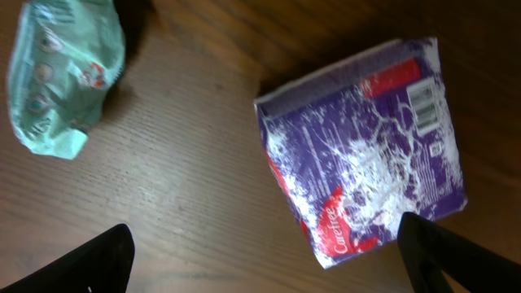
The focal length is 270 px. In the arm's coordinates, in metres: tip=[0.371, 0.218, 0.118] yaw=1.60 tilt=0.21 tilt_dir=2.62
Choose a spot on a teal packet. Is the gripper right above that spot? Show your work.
Teal packet: at (67, 58)
Where the gripper would land: (242, 149)
Offset right in the picture ≈ -0.105 m
Offset up in the picture ≈ 0.069 m
Picture right, in the arm's axes = (cos(yaw), sin(yaw)) = (cos(1.60), sin(1.60)) = (-0.029, 1.000)
Picture up, in the arm's axes = (-sin(yaw), cos(yaw)) = (-1.000, -0.029)
Move = offset right × picture right + offset up × picture up = -0.105 × (-0.029, 1.000) + 0.069 × (-1.000, -0.029) = (-0.066, -0.107) m
Goal = tip + move = (0.371, 0.218) + (-0.066, -0.107) = (0.305, 0.111) m
Distance to move = √((-0.066)² + (-0.107)²) = 0.126 m
Lined up (within 0.02 m)? 0.126 ≥ 0.02, so no
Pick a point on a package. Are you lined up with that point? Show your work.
Package: at (356, 129)
Where the gripper would land: (242, 149)
Offset right in the picture ≈ 0.067 m
Offset up in the picture ≈ 0.027 m
Picture right, in the arm's axes = (cos(yaw), sin(yaw)) = (cos(1.60), sin(1.60)) = (-0.029, 1.000)
Picture up, in the arm's axes = (-sin(yaw), cos(yaw)) = (-1.000, -0.029)
Move = offset right × picture right + offset up × picture up = 0.067 × (-0.029, 1.000) + 0.027 × (-1.000, -0.029) = (-0.029, 0.066) m
Goal = tip + move = (0.371, 0.218) + (-0.029, 0.066) = (0.342, 0.284) m
Distance to move = √((-0.029)² + 0.066²) = 0.072 m
Lined up (within 0.02 m)? 0.072 ≥ 0.02, so no
